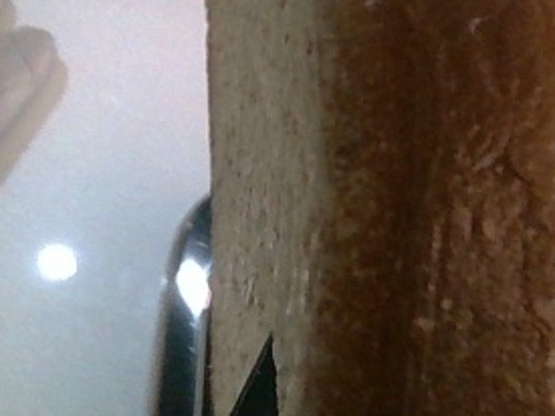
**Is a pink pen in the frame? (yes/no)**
no

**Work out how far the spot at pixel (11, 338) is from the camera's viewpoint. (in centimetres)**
About 48.5 centimeters from the camera.

